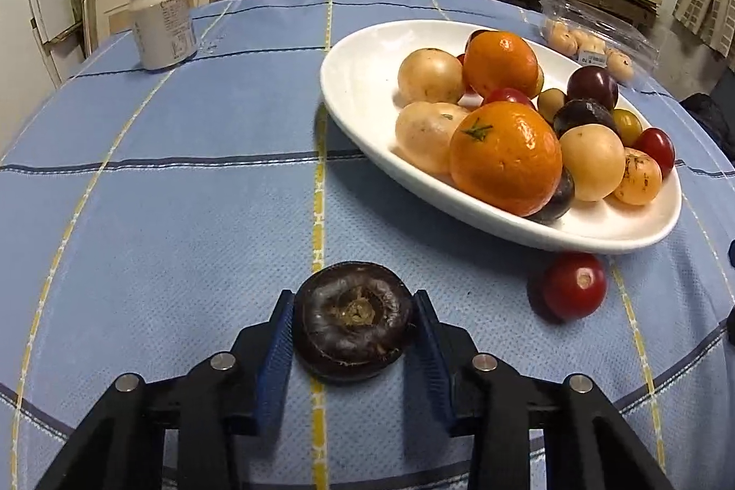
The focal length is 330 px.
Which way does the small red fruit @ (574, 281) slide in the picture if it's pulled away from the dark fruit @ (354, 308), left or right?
right

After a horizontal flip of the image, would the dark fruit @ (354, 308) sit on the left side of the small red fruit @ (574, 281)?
no

